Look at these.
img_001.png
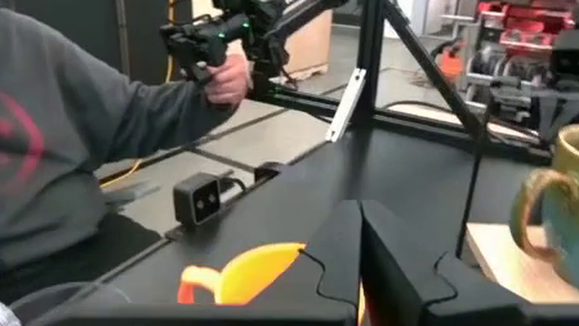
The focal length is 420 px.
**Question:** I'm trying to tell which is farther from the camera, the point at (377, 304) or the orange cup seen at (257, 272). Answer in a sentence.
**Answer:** Looking at the point at (377, 304) and the orange cup seen at (257, 272), the one further back is the orange cup seen at (257, 272).

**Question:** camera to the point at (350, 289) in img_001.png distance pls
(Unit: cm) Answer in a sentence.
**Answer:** Relative to the camera, the point at (350, 289) in img_001.png sits at a depth of 6.2 cm.

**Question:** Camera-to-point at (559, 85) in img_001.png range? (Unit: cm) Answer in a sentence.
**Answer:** Along the camera's viewing axis, the point at (559, 85) in img_001.png is 47.3 cm out.

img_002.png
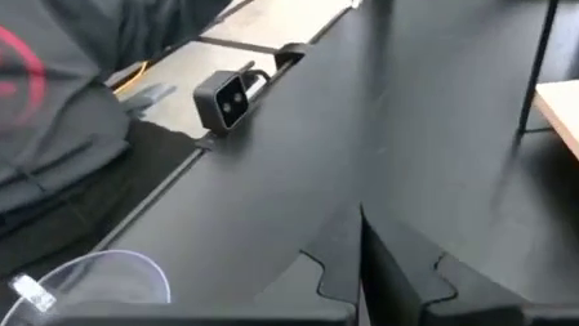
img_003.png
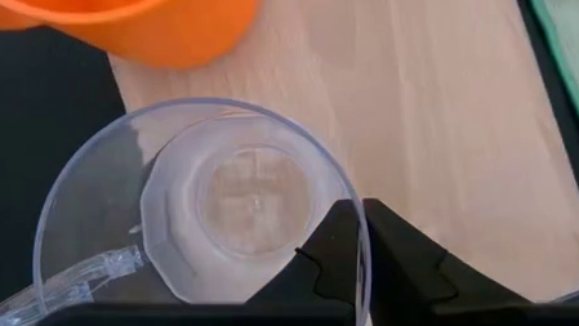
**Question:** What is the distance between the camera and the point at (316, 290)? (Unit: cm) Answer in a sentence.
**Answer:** The z-distance from the camera to the point at (316, 290) is 6.1 cm.

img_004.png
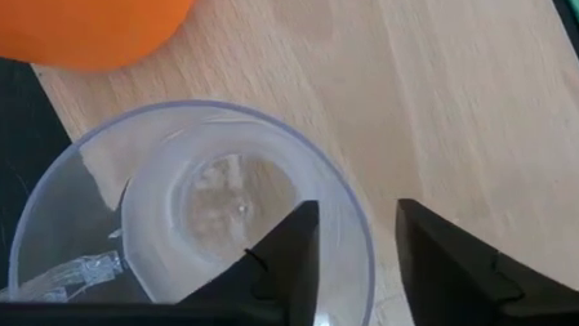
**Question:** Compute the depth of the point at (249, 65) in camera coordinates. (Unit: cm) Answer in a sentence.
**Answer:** From where the picture was taken, the point at (249, 65) is about 16.5 cm away.

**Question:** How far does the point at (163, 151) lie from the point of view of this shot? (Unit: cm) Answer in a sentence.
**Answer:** The depth of the point at (163, 151) is 15.9 cm.

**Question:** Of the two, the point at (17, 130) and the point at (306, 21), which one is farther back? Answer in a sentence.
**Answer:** Of the pair the point at (17, 130) and the point at (306, 21), the one farther out is the point at (17, 130).

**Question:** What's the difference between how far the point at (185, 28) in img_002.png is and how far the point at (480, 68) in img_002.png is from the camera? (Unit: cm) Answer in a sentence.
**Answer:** Along the depth axis, the point at (185, 28) in img_002.png lies beyond the point at (480, 68) in img_002.png by 40.0 cm.

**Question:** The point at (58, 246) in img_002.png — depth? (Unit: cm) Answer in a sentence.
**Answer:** From where the picture was taken, the point at (58, 246) in img_002.png is about 65.8 cm away.

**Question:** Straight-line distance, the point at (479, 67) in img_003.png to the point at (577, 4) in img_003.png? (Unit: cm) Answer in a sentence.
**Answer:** Taking depth into account, the point at (479, 67) in img_003.png and the point at (577, 4) in img_003.png are 9.1 cm apart.

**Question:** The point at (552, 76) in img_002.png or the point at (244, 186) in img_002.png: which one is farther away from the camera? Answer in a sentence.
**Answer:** Of the point at (552, 76) in img_002.png and the point at (244, 186) in img_002.png, the one sitting further away is the point at (552, 76) in img_002.png.

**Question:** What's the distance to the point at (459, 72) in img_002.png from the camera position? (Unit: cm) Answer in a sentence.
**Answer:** The distance between the lens and the point at (459, 72) in img_002.png is 44.6 cm.

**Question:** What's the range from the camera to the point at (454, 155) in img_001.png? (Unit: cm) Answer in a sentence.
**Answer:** The camera is separated from the point at (454, 155) in img_001.png by 67.3 cm.

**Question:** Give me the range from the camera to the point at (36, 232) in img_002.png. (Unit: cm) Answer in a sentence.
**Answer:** The estimated depth of the point at (36, 232) in img_002.png from the camera is 65.8 cm.

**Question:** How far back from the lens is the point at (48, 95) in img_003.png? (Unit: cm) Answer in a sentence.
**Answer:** The image puts the point at (48, 95) in img_003.png at a depth of 24.5 cm.

